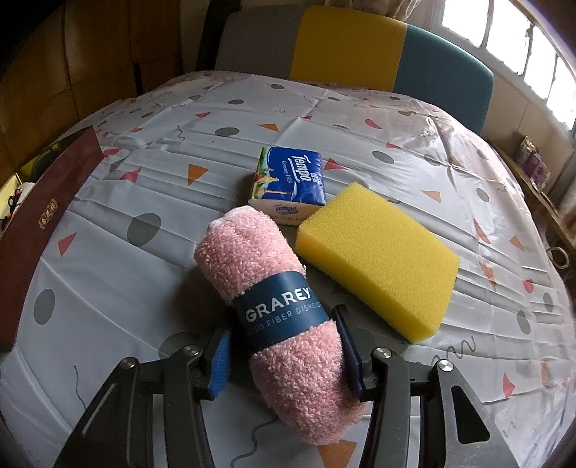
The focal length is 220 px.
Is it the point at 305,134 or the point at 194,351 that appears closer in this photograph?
the point at 194,351

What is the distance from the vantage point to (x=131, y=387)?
50 mm

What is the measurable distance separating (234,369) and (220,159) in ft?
0.62

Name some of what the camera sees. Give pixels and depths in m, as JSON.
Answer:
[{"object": "blue tissue pack", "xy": [291, 180], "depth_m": 0.152}, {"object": "patterned white cloth", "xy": [144, 180], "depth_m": 0.177}, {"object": "rolled pink dishcloth", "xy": [273, 298], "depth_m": 0.089}, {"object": "yellow sponge", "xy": [378, 255], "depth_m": 0.117}]

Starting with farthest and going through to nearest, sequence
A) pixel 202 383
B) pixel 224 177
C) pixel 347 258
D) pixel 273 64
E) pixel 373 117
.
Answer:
pixel 273 64, pixel 373 117, pixel 224 177, pixel 347 258, pixel 202 383

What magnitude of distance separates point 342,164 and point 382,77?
646mm

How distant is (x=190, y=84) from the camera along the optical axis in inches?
16.56

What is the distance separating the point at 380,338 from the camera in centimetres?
11.7

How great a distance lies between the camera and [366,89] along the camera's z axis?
543 mm

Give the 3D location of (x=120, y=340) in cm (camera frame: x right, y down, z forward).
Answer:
(-9.8, 5.3, 9.5)

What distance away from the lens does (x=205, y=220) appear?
155 mm

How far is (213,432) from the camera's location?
78 mm

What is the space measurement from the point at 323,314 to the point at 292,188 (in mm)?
90

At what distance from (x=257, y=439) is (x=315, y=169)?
182 mm

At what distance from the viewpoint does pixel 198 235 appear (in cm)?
14.7

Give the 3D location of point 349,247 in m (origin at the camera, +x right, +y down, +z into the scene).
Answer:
(0.035, -0.002, 0.119)

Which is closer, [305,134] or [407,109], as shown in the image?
[305,134]

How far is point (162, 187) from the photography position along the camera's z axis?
0.17m
